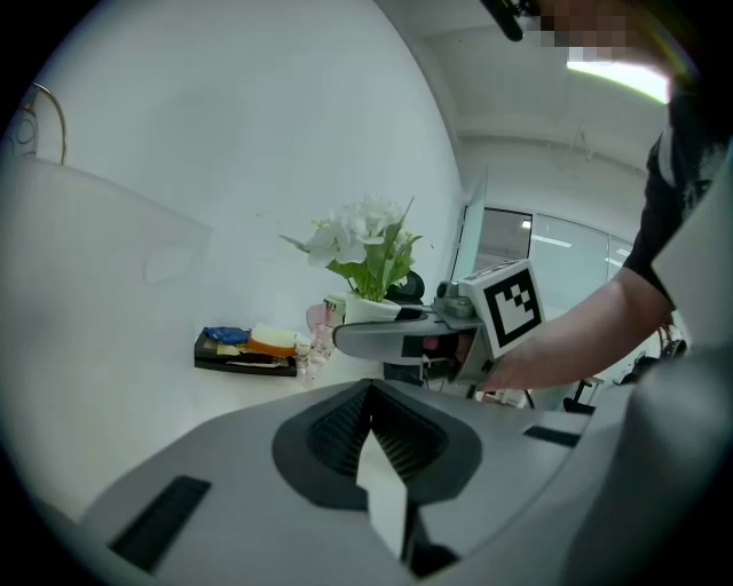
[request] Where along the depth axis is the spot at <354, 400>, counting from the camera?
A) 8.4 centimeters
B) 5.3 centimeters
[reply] A
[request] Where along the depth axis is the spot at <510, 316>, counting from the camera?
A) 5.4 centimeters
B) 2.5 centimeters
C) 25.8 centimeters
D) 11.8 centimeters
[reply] D
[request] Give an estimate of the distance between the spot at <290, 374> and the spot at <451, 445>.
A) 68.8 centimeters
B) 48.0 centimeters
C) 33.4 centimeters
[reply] C
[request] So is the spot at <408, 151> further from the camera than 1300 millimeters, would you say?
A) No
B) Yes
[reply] A
